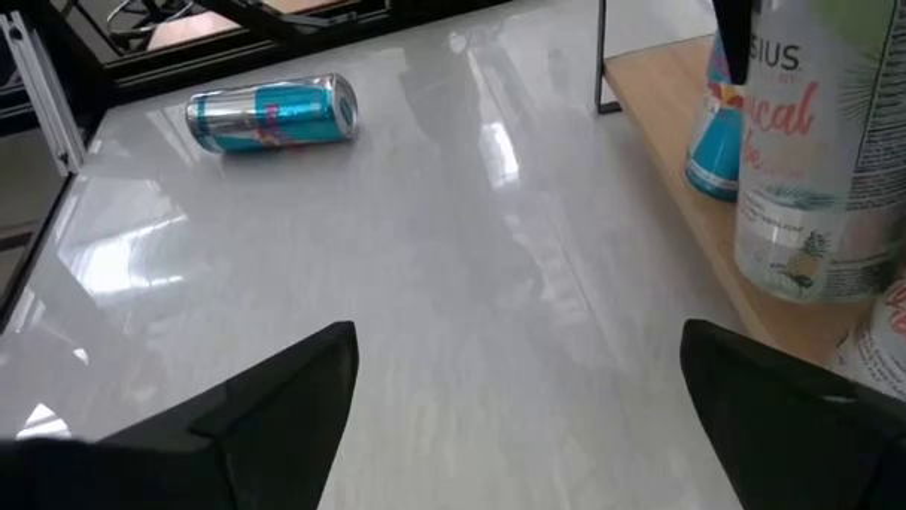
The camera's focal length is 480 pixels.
Sharing only one half of the picture, left or right, which half would mostly show the wooden board at (653, 75)? right
Scanning this image left to right, as in English, would you reach the wooden board at (653, 75) before or after the centre? after
If you stood where the camera is, facing the same way, which way, right or left, would you turn your head to look straight at the white can at (896, 351)? right
